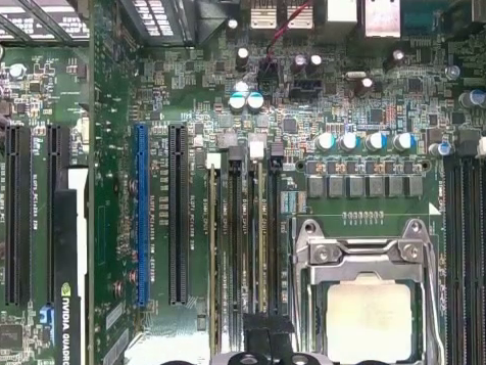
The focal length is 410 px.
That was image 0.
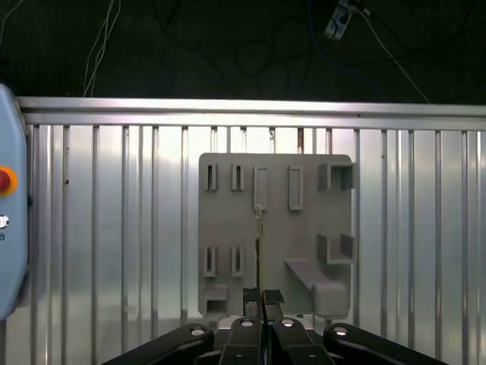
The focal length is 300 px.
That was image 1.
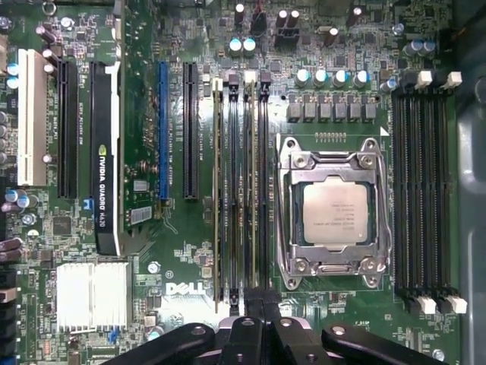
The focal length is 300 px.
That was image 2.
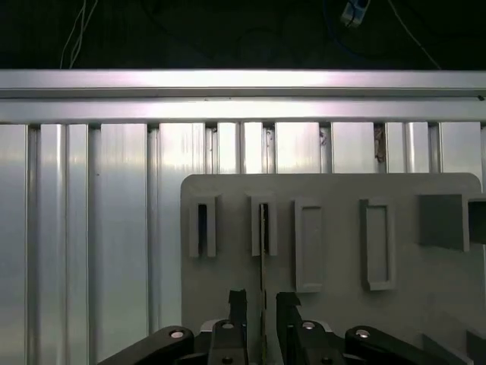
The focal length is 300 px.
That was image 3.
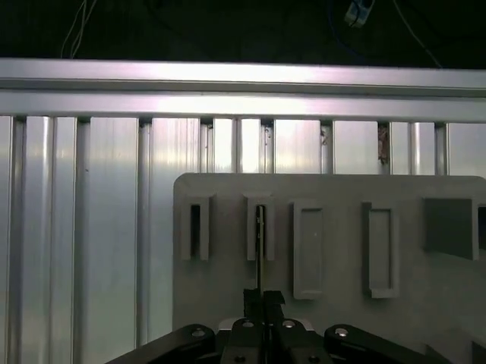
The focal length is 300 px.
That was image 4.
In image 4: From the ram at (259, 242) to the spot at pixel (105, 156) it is 114 mm.
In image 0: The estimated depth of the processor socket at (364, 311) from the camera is 204 mm.
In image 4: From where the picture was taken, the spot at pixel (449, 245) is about 171 mm away.
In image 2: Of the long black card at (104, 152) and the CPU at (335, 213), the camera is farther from the CPU.
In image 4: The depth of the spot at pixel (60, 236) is 191 mm.
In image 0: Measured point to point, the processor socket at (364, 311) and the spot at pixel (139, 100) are 158 mm apart.
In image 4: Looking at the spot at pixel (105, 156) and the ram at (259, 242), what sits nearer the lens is the ram at (259, 242).
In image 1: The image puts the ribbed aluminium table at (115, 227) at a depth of 403 mm.
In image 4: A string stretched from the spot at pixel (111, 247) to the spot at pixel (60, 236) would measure 33 mm.
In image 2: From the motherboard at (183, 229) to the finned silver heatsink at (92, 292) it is 70 mm.
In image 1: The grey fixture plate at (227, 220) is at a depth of 403 mm.
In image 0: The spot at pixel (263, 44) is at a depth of 210 mm.
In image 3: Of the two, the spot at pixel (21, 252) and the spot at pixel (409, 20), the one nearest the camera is the spot at pixel (21, 252).
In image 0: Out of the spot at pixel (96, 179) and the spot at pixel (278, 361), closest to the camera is the spot at pixel (278, 361).
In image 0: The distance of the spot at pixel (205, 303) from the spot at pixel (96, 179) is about 98 mm.
